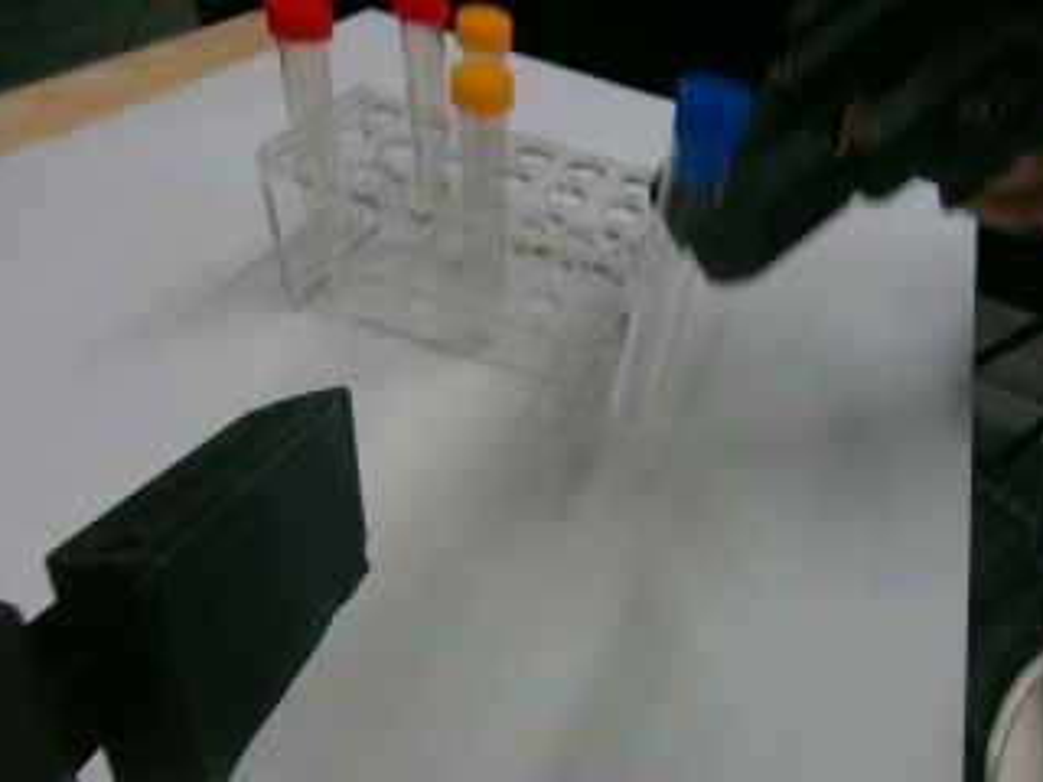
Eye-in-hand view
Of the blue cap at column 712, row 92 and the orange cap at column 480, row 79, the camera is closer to the blue cap.
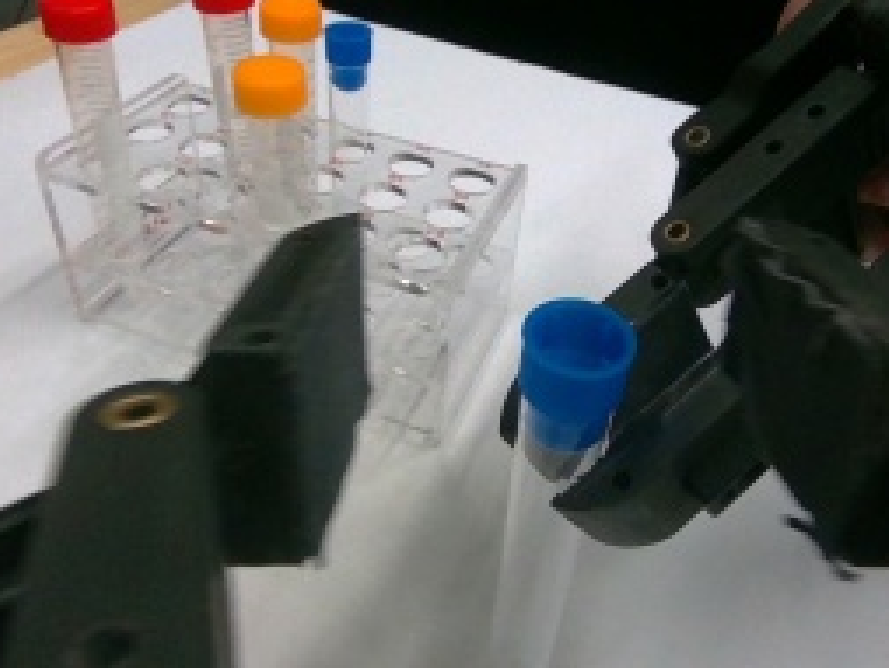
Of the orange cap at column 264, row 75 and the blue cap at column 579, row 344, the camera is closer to the blue cap.
